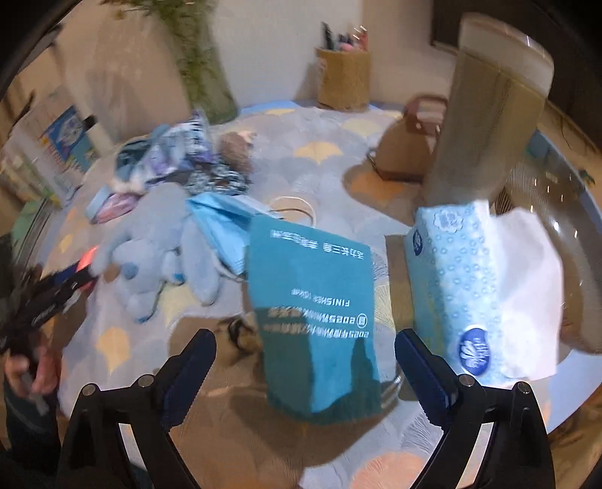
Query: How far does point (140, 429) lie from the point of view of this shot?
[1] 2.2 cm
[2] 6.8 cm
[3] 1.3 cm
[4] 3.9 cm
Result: [4]
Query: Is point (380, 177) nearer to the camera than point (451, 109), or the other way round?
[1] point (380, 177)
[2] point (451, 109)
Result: [2]
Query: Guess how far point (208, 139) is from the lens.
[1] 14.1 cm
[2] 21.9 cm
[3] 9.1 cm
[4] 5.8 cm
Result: [2]
